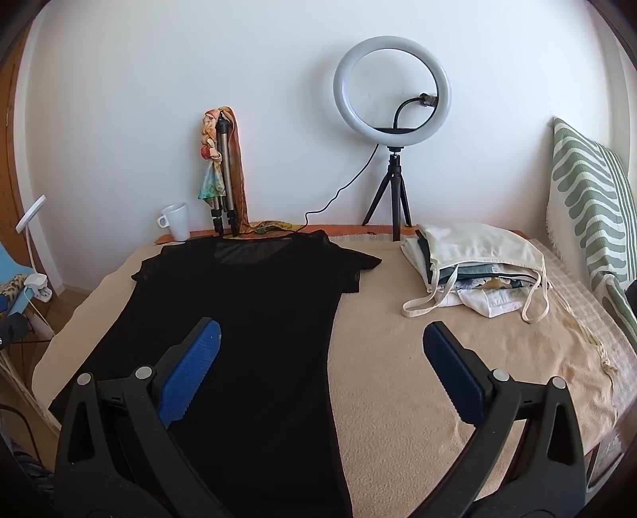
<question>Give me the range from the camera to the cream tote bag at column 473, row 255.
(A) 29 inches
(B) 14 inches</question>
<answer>(B)</answer>
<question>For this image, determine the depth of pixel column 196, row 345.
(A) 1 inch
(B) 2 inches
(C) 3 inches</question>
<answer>(C)</answer>
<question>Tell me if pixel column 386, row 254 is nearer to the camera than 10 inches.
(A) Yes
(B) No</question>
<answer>(B)</answer>
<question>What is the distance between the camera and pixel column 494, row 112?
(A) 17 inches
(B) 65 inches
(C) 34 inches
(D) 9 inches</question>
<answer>(A)</answer>
